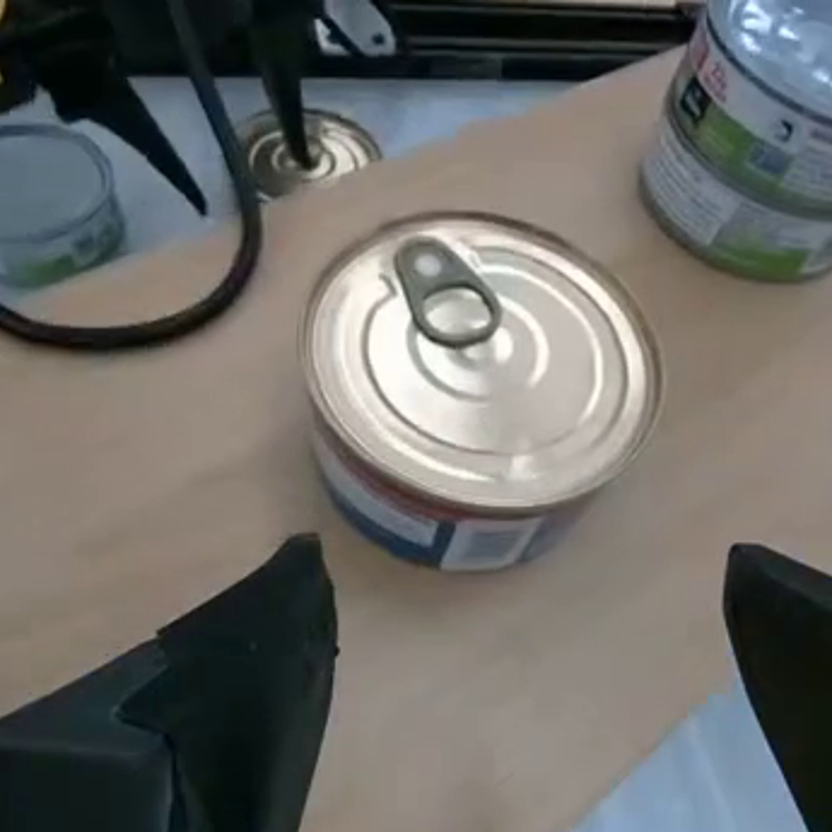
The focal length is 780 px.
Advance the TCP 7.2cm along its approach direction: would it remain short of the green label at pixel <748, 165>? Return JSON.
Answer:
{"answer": true}
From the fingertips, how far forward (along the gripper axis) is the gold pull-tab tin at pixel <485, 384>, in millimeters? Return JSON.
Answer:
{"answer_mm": 74}
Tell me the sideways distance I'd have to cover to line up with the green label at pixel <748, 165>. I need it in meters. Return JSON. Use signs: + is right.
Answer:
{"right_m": 0.075}
